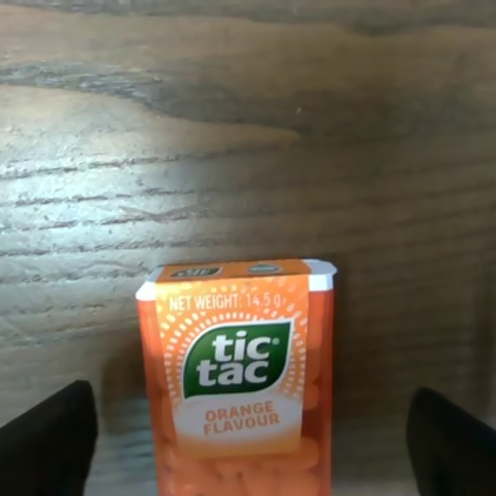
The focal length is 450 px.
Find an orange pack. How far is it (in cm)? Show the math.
Pixel: (234, 317)
Edge pixels: (146, 377), (331, 377)
Size in pixels = 331 - 146 = 185 px
Physical size ≈ 3.5 cm
Distance = focal length × physical size / size in pixels = 450 × 3.5 / 185 = 8.5 cm
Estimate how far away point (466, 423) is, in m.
0.07
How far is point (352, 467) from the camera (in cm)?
10.6
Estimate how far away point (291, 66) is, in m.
0.09
